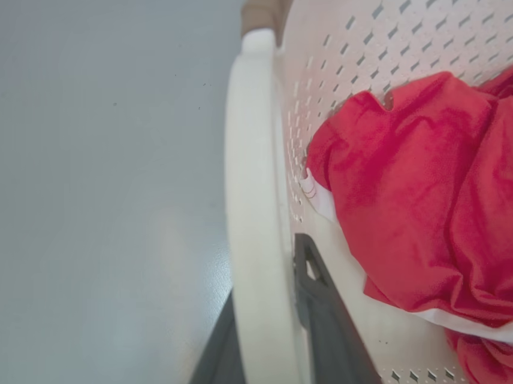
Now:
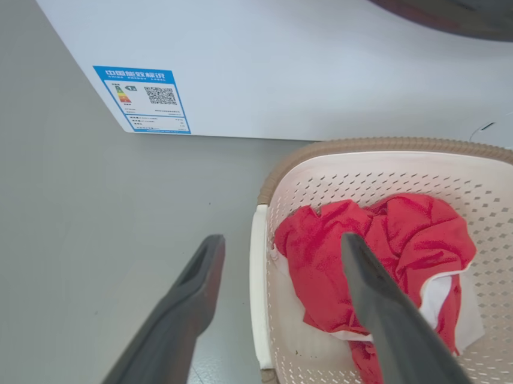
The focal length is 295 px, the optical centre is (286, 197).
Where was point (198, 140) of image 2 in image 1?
out of view
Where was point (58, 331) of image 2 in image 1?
[91, 106]
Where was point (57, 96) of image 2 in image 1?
out of view
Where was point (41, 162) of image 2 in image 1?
out of view
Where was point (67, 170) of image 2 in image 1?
out of view
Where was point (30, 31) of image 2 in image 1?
out of view
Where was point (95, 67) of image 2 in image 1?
out of view
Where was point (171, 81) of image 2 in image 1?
out of view
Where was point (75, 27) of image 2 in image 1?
out of view
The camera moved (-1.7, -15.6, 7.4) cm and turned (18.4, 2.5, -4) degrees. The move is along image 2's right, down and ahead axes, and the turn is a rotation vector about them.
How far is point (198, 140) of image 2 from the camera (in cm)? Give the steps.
In image 1: out of view, so can't triangulate
Estimated depth ≈ 38.7 cm
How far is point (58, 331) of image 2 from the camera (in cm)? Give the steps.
In image 1: (91, 106)
Lens distortion: too large to triangulate
Estimated depth ≈ 30.7 cm
